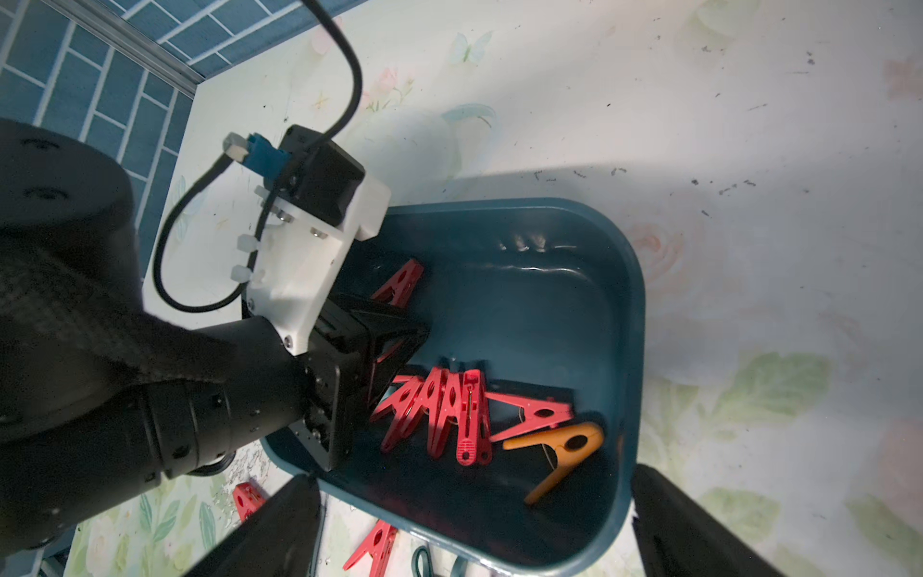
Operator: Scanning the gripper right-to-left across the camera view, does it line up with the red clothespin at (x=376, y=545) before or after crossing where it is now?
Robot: After
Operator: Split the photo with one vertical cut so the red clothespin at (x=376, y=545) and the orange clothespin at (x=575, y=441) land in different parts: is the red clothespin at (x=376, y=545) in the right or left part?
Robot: Left
